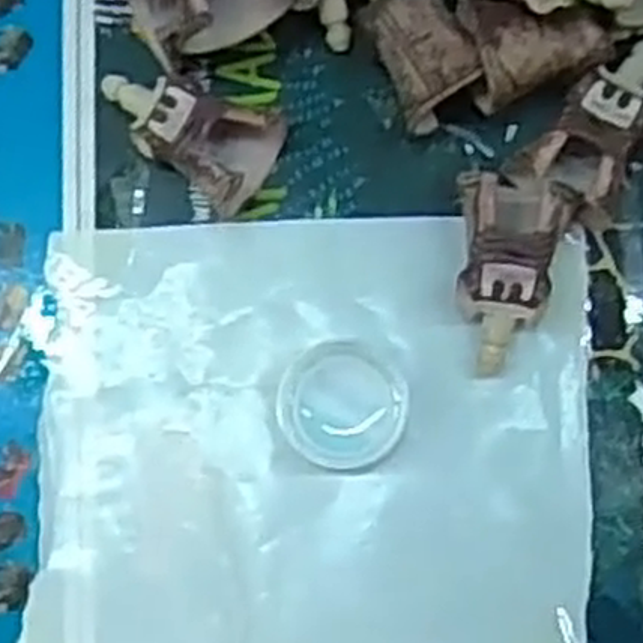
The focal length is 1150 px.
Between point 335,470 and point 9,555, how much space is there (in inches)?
3.56

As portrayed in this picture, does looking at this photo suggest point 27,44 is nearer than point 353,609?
No

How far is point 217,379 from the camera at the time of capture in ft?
0.993

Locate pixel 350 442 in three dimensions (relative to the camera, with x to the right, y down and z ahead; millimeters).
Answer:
(7, 31, 294)

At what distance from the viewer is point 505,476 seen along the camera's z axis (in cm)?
29.4

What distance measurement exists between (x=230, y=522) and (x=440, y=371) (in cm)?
6.7

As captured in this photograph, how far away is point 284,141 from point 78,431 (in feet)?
0.312

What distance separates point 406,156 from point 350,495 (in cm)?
9.1

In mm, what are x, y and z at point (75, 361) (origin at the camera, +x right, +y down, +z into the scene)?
(-66, 11, 308)

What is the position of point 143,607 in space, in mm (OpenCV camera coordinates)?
(-46, 74, 296)

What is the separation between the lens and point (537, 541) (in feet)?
0.960

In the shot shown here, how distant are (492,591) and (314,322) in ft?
0.270

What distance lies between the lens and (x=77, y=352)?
30.9cm

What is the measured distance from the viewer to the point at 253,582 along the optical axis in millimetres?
291

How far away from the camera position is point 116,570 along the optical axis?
0.980 feet

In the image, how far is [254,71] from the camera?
1.041ft

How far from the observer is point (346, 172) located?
31.1 centimetres

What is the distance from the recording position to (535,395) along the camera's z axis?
294mm

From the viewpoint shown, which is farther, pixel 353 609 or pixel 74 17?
pixel 74 17

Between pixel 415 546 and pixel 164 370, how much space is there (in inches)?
3.16
